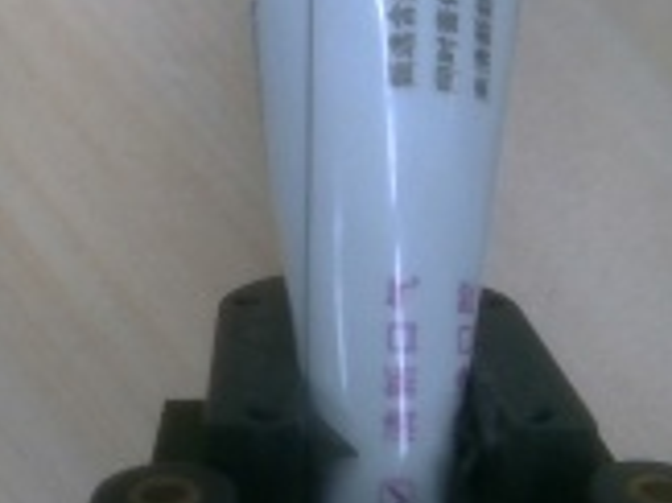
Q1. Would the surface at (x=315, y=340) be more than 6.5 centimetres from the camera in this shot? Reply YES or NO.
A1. YES

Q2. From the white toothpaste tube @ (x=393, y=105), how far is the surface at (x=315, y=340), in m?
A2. I'd say 0.023 metres.

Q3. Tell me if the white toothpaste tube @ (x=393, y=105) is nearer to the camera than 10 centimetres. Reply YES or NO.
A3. YES

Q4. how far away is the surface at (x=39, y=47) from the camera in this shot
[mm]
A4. The depth is 144 millimetres.

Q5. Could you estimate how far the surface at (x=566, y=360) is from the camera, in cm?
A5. It's 14.6 centimetres away.

